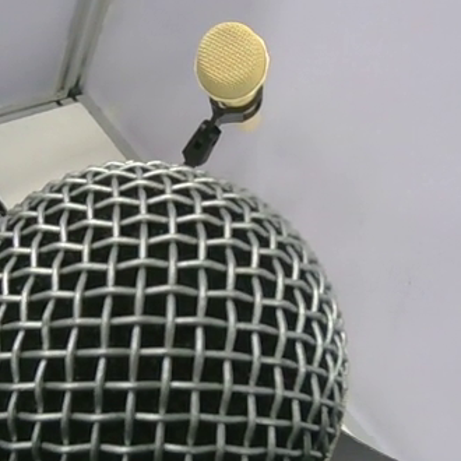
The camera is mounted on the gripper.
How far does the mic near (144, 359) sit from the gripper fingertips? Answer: About 84 mm.
